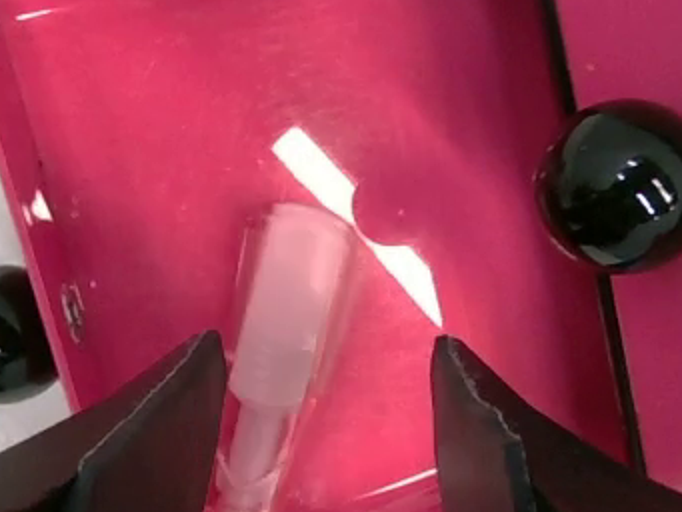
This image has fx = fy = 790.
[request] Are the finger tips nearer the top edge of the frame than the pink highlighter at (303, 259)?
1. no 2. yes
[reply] 1
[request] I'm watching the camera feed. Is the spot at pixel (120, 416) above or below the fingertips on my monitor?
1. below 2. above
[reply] 1
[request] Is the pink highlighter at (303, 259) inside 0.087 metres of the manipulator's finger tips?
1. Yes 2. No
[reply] 1
